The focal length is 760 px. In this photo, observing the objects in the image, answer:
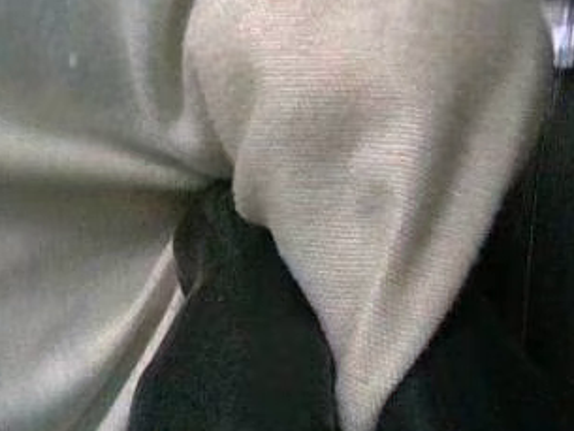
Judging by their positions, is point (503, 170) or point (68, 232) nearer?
point (503, 170)

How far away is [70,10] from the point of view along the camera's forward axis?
73 mm

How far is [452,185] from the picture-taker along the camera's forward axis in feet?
0.21

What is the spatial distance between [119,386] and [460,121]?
0.178 ft

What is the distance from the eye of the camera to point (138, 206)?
89 mm

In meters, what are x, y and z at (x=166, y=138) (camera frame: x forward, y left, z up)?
(0.079, 0.013, 0.008)

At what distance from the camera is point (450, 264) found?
6.3 cm

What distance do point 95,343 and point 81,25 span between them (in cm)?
3.9

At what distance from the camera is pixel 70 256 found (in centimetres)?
9.0

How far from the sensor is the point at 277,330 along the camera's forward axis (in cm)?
6.3

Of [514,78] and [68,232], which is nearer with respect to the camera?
[514,78]

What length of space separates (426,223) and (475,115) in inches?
0.40

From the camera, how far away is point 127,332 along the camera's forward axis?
9.3 cm

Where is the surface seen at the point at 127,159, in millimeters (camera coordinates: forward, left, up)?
(84, 18, 6)

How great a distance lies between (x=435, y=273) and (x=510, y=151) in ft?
0.04

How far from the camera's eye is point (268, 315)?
0.06 m

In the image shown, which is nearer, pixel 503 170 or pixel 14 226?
pixel 503 170

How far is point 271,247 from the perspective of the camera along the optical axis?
70mm

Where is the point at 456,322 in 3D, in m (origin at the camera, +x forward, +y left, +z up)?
(0.063, -0.014, -0.009)
